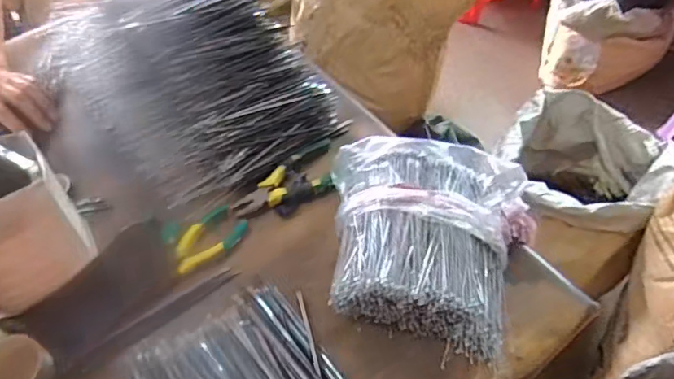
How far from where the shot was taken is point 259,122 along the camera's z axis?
2.209 ft

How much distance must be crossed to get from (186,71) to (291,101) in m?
0.14

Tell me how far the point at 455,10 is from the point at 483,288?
698 millimetres

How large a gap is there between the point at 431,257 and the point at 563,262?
0.53 metres

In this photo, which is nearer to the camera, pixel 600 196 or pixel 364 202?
pixel 364 202

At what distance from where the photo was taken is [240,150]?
0.65 metres

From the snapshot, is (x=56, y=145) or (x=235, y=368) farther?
(x=56, y=145)

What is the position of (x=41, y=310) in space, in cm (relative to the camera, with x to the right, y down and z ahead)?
(-31.2, 12.8, 55.6)

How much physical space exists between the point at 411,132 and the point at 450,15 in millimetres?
406

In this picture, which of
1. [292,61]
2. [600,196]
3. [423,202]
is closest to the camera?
[423,202]

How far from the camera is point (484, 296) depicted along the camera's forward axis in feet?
1.67

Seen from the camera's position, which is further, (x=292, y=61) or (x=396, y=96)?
(x=396, y=96)

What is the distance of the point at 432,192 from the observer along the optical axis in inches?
21.86

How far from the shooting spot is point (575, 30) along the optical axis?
161.7cm

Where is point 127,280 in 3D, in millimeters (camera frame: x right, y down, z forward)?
(-229, 100, 576)

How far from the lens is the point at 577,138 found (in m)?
1.09

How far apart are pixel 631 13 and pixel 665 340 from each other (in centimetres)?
110.2

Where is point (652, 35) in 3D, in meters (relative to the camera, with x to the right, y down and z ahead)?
(0.957, -0.468, 1.614)

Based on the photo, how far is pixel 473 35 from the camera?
1895 millimetres

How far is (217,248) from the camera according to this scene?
59.9 cm

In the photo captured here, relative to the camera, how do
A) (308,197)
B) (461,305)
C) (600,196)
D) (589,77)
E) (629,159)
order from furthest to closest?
(589,77), (600,196), (629,159), (308,197), (461,305)

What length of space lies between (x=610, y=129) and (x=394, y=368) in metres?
0.78

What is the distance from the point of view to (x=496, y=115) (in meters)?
1.60
